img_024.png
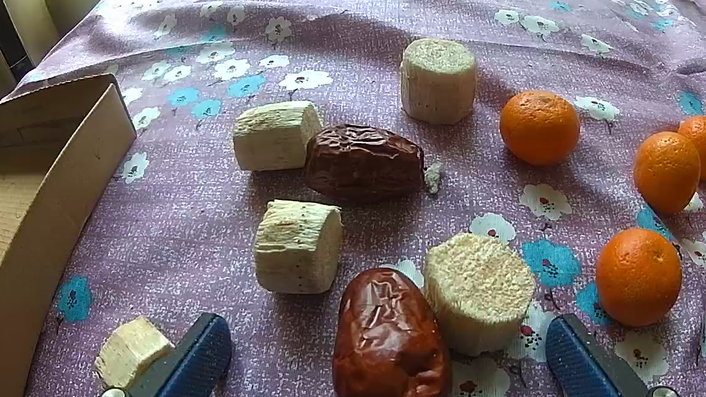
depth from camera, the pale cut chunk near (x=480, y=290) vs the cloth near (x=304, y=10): closer
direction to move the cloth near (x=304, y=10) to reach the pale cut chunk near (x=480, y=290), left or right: right
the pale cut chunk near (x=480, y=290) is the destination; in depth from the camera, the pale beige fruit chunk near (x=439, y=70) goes closer
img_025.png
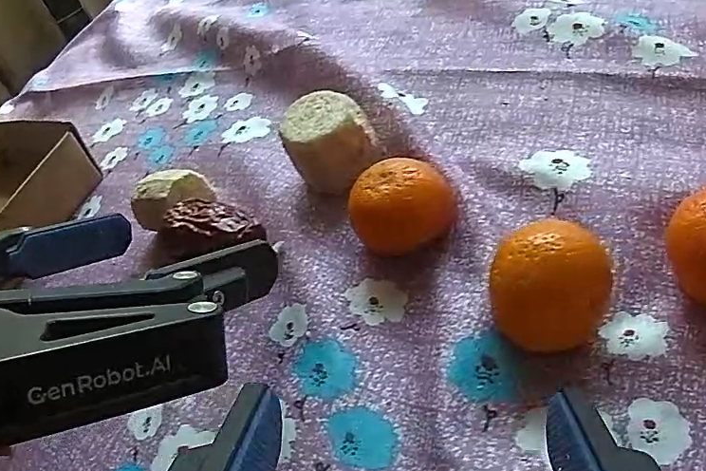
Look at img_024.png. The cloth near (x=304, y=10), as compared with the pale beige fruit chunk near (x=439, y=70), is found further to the left in the image.
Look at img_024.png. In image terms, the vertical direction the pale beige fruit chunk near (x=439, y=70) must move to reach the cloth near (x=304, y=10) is up.
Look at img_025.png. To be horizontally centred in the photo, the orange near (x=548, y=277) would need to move left.
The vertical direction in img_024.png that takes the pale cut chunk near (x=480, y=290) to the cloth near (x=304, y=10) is up.
